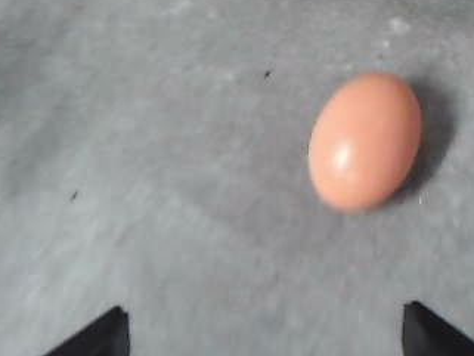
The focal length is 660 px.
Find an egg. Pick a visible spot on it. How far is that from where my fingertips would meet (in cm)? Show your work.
Where the fingertips would meet: at (269, 326), depth ≈ 12.3 cm
Egg: at (368, 127), depth ≈ 26.2 cm
Forward = object depth - fingertip depth = 26.2 - 12.3 = 13.9 cm
Right of the fingertips ≈ 4.0 cm
Down from the fingertips ≈ -4.5 cm
Straight-line distance = √(forward² + right² + down²) = √(13.9² + 4.0² + (-4.5)²) = 15.1 cm
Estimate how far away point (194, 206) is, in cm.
32.4
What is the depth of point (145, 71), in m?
0.368
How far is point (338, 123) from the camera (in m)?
0.267
